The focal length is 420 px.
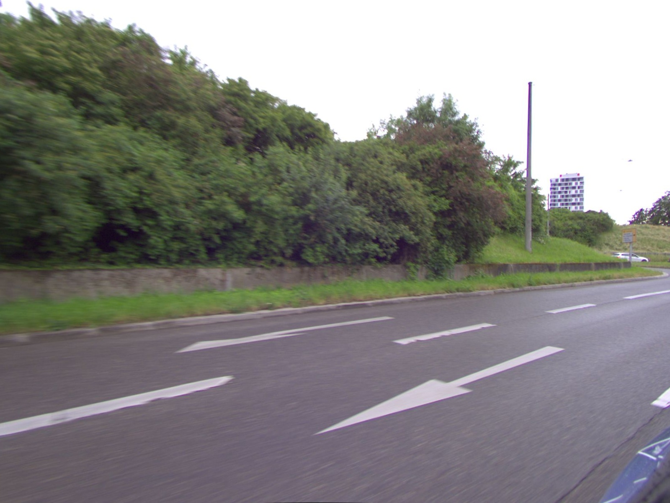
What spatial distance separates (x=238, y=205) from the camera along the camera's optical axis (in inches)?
453

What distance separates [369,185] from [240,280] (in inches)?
224

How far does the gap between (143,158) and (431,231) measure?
35.3 feet

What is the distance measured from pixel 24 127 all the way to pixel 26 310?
301 cm

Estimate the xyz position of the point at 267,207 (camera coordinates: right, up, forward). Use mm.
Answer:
(-1798, 1138, 11068)

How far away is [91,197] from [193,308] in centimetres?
320

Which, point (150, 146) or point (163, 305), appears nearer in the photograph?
point (163, 305)

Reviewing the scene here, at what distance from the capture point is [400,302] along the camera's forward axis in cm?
1169

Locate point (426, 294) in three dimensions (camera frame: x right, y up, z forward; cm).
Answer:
(277, -126, 1284)

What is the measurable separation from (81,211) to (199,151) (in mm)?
4068

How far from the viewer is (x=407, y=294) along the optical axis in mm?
12334

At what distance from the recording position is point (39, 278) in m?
7.98

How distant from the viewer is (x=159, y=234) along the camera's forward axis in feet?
31.0

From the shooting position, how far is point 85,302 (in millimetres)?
7590

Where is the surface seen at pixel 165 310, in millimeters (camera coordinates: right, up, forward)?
(-3204, -1080, 7738)

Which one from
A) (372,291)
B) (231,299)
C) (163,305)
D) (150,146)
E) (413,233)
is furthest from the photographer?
(413,233)

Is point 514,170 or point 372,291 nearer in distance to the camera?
point 372,291

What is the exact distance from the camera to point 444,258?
1654 cm

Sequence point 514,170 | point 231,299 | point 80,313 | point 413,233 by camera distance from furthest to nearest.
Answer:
point 514,170 → point 413,233 → point 231,299 → point 80,313

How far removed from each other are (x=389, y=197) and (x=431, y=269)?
3.71 metres

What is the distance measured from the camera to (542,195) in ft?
97.1

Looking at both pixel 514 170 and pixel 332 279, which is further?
pixel 514 170

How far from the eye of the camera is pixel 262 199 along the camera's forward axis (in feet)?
36.9
